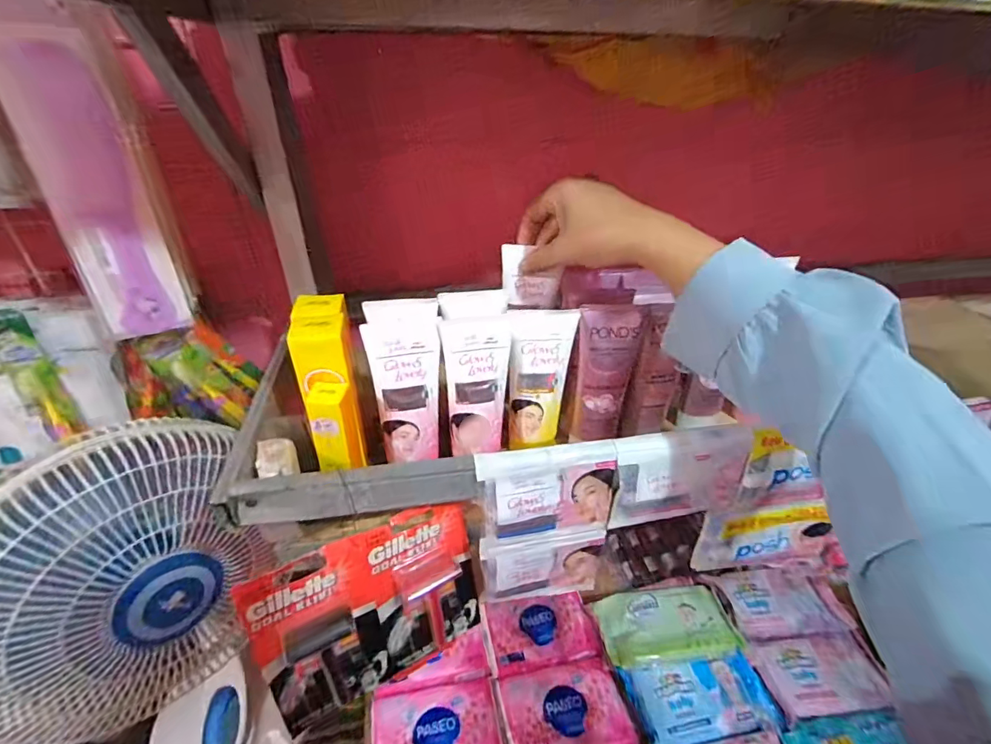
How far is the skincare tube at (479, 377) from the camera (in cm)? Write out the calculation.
Endpoints: (472, 318), (487, 453)
Actual size ≈ 11.3 cm
Apparent size = √((487 - 472)² + (453 - 318)²) = 136 px
Focal length ≈ 450 px
Distance = focal length × actual size / apparent size = 450 × 11.3 / 136 = 37.4 cm
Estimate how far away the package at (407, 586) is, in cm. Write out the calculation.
Endpoints: (460, 507), (365, 690)
Actual size ≈ 17.2 cm
Apparent size = √((460 - 365)² + (690 - 507)²) = 206 px
Distance = focal length × actual size / apparent size = 450 × 17.2 / 206 = 37.6 cm
